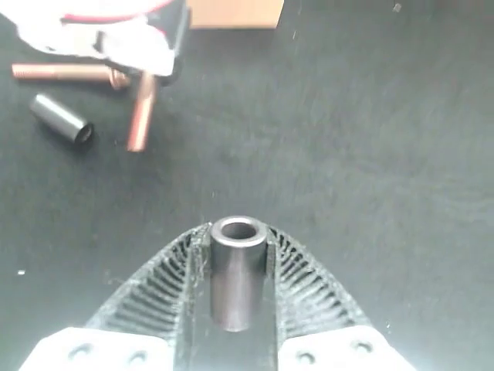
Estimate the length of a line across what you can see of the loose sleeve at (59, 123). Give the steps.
Real span ≈ 1.7 cm
Edges: (54, 131), (68, 109)
Span in pixels = √((68 - 54)² + (131 - 109)²) = 26 px
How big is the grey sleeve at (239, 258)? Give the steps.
Real span ≈ 4.3 cm
Edges: (239, 216), (239, 331)
Span in pixels = 331 - 216 = 115 px
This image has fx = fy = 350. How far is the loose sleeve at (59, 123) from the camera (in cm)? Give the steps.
Distance from the camera = focal length × real span / span in pixels = 350 × 1.7 / 26 = 22.9 cm
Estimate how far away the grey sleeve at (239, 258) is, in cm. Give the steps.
Distance from the camera = focal length × real span / span in pixels = 350 × 4.3 / 115 = 13.1 cm
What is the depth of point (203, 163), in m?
0.238
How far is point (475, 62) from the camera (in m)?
0.274
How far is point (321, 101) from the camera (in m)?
0.255
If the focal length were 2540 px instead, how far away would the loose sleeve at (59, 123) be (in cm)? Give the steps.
Distance from the camera = focal length × real span / span in pixels = 2540 × 1.7 / 26 = 166.1 cm
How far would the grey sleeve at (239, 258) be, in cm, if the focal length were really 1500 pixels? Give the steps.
Distance from the camera = focal length × real span / span in pixels = 1500 × 4.3 / 115 = 56.1 cm
